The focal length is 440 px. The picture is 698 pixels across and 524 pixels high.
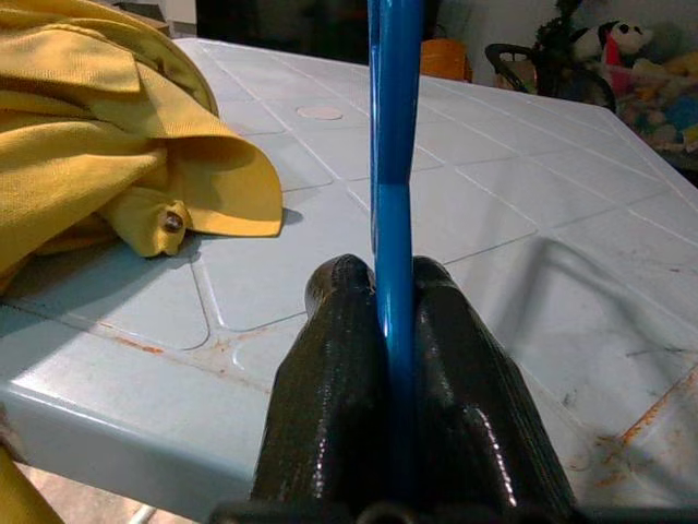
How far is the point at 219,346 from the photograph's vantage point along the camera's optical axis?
0.163 m

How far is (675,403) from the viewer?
0.177 metres

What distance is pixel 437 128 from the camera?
0.472 meters

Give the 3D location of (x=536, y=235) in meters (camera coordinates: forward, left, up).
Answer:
(0.288, -0.124, 0.016)

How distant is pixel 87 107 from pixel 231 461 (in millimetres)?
182

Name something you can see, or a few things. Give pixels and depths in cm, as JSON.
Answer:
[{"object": "blue bar", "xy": [394, 131], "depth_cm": 8.0}]

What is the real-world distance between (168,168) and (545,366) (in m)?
0.204

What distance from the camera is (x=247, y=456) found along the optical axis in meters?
0.129

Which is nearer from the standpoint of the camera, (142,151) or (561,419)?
(561,419)

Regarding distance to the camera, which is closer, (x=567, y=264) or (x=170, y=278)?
(x=170, y=278)

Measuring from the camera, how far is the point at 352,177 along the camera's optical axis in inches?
12.55

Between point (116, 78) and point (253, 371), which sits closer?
point (253, 371)

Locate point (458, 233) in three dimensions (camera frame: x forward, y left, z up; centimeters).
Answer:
(27.2, -6.9, 1.6)

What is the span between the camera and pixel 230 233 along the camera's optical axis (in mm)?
223

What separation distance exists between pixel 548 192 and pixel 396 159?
1.047 ft

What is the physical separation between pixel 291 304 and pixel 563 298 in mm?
142

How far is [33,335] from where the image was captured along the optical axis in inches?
6.09

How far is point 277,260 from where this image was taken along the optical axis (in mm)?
213
